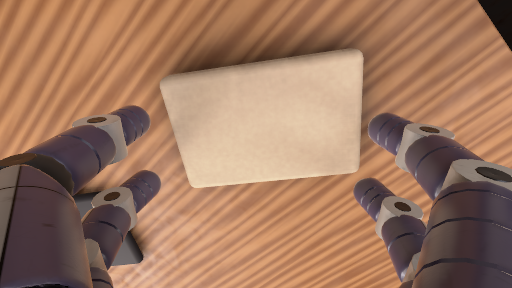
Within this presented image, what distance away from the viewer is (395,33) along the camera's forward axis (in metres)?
0.21

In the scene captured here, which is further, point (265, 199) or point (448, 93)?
point (265, 199)

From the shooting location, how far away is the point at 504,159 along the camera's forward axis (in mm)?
253

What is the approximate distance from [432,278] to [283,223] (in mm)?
252

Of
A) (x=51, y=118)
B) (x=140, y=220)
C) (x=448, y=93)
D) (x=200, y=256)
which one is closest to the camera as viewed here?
(x=448, y=93)

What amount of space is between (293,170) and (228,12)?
15.7 cm

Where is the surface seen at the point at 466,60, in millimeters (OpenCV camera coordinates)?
(188, -75, 215)

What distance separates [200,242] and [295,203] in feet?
0.47

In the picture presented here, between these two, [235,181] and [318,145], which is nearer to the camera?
[318,145]

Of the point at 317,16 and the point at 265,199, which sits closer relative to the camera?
the point at 317,16

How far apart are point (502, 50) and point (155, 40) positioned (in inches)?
12.13

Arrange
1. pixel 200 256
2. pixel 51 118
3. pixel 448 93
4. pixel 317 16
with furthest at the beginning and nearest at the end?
pixel 200 256, pixel 51 118, pixel 448 93, pixel 317 16

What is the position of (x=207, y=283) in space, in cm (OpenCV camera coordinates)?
(-7.3, 20.9, 36.0)

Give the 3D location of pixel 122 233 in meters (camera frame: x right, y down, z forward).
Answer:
(-0.088, 0.059, 0.159)

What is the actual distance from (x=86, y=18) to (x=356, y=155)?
0.914 feet

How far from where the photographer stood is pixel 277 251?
0.33 m

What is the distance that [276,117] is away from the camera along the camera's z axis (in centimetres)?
22.0

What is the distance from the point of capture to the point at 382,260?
323mm

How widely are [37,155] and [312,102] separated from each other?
0.608 feet

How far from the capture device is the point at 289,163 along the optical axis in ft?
0.78

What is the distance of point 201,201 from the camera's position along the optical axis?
11.65 inches

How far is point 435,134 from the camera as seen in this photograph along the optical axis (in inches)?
5.54

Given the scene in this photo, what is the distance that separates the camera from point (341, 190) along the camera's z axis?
27.9 centimetres
